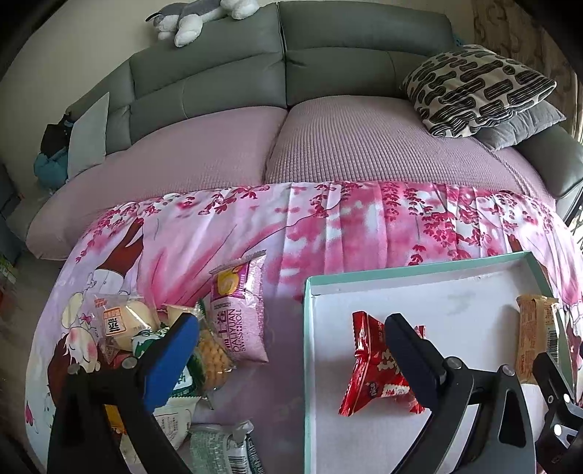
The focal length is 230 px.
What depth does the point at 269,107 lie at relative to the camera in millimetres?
732

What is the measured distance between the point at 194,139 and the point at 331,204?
0.490 m

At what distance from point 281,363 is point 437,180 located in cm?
34.4

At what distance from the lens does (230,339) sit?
0.512ft

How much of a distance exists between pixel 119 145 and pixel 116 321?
111.4 centimetres

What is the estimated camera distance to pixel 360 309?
0.608 feet

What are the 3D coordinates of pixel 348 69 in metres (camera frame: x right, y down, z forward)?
(0.203, -0.604, 0.629)

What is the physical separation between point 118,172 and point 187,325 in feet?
2.383

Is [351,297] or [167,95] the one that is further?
[167,95]

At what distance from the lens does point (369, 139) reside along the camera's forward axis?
0.394m

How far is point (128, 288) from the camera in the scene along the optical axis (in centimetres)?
22.7

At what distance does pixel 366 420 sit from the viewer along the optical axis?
0.397ft

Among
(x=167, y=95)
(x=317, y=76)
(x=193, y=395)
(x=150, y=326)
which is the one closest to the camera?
(x=193, y=395)

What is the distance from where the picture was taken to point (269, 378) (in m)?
0.157

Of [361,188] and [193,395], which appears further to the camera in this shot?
[361,188]

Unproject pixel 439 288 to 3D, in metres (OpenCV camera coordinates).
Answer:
(0.146, 0.048, 0.184)

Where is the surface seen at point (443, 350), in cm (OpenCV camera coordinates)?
(13.2, 9.6, 14.4)

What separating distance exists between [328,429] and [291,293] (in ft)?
0.421

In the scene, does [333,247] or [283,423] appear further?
[333,247]

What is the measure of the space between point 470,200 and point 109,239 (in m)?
0.597

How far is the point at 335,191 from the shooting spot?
0.996 feet

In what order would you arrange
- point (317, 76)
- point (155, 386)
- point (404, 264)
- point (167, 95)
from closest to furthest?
point (155, 386), point (404, 264), point (317, 76), point (167, 95)

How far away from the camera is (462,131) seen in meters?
0.356
